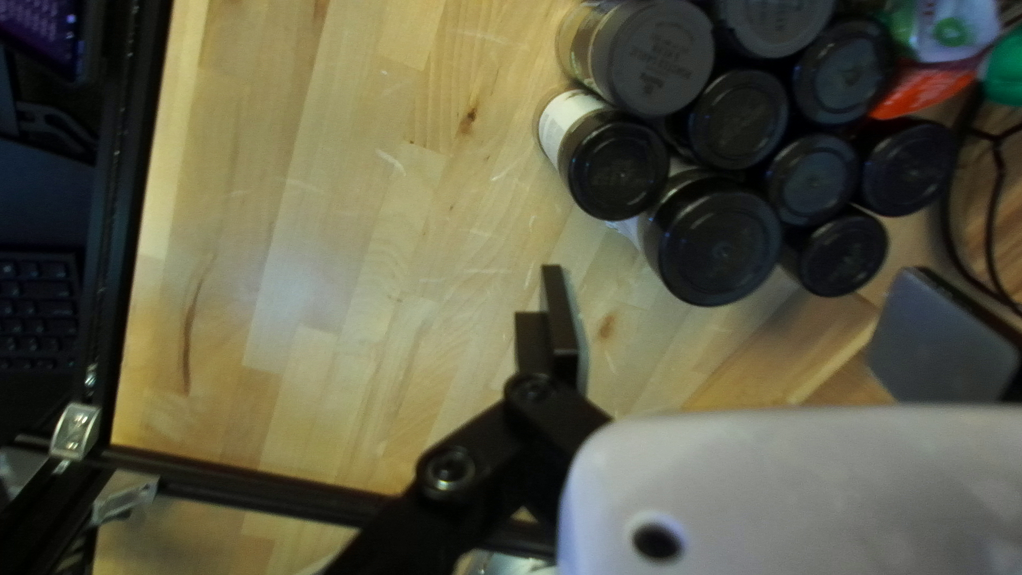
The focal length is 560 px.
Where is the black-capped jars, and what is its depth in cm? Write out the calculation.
Position in the image: (713, 244)
Endpoints: (663, 194), (759, 286)
Size in the image = √((759 − 663)² + (286 − 194)²) = 133 px
True size ≈ 5.8 cm
Distance from the camera = focal length × true size ÷ size in the image = 560 × 5.8 ÷ 133 = 24.4 cm
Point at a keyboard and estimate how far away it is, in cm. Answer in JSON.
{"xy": [38, 309], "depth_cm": 54.1}
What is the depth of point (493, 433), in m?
0.112
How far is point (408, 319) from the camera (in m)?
0.380
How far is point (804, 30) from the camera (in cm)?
21.3
